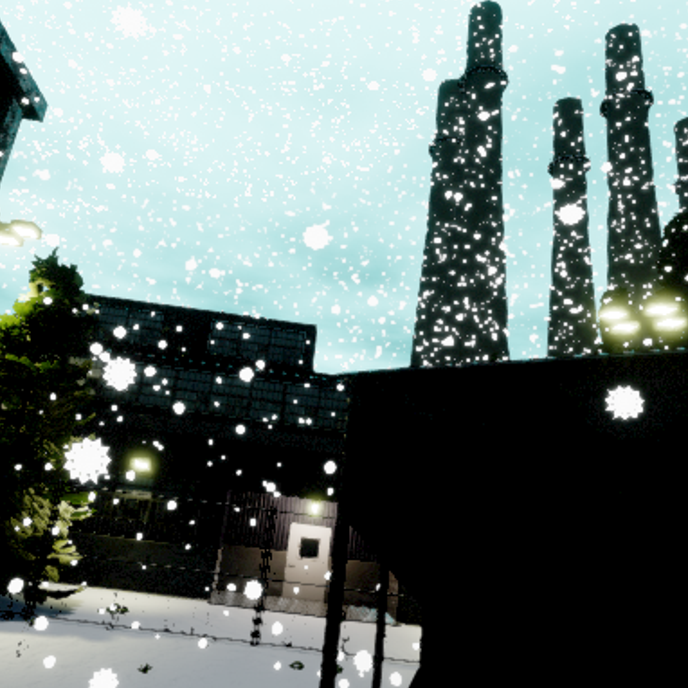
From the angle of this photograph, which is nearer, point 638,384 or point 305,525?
point 638,384

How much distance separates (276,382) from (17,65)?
44.2 feet

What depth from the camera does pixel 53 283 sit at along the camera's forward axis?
17014mm

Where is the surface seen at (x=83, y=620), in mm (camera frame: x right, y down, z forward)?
(-6390, 6682, 14212)

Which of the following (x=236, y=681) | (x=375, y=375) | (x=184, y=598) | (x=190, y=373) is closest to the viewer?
(x=375, y=375)

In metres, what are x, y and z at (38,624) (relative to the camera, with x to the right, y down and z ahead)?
(-4.28, 3.87, 8.10)

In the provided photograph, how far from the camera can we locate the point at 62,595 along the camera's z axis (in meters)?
14.9

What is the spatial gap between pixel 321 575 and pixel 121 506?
747 centimetres

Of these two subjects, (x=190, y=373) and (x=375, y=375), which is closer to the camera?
(x=375, y=375)

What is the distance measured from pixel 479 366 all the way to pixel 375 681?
2.74m

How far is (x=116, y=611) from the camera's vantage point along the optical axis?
15062 mm

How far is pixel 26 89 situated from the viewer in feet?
59.7

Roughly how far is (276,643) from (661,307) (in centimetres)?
1384

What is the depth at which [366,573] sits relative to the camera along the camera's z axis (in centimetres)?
2147

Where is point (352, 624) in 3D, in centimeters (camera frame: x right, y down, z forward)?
(18, 848, 1826)

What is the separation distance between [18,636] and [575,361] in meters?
13.3

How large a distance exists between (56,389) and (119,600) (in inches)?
256

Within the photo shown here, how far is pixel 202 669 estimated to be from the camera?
1180 cm

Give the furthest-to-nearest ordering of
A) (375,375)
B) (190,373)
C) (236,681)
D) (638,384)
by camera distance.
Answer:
(190,373) > (236,681) > (375,375) > (638,384)

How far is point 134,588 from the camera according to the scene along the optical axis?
60.8 feet

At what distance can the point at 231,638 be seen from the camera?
14503mm

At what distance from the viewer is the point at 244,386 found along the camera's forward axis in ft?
67.7

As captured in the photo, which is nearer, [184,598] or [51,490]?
[51,490]
